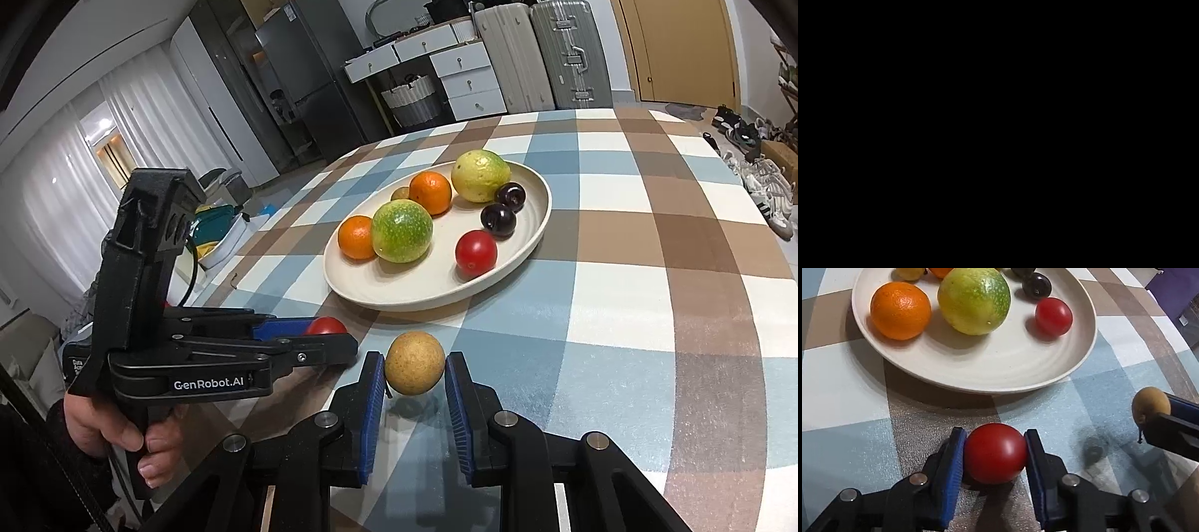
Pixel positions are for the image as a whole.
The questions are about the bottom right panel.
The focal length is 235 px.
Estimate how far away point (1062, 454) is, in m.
0.140
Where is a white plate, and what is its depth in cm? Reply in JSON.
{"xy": [985, 372], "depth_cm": 15.5}
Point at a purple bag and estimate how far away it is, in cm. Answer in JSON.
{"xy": [1185, 277], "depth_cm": 86.6}
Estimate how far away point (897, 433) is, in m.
0.123
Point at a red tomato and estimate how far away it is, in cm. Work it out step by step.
Position in the image: (1053, 315)
Edge pixels: (1049, 297), (1057, 338)
Apparent size = sqrt((1057 - 1049)**2 + (338 - 297)**2) = 42 px
Real size ~ 3.2 cm
Depth = focal length * real size / apparent size = 235 * 3.2 / 42 = 17.9 cm
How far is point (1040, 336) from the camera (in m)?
0.185
